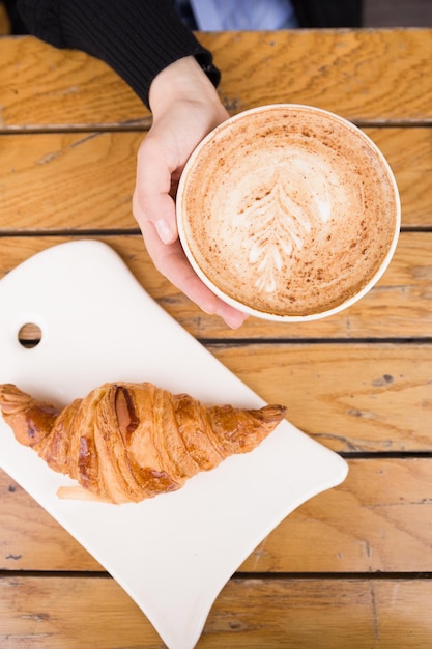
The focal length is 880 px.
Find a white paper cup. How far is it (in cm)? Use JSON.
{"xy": [288, 212], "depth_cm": 40.7}
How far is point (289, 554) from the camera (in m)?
0.46
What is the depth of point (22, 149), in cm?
49.5
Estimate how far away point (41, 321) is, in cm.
47.8
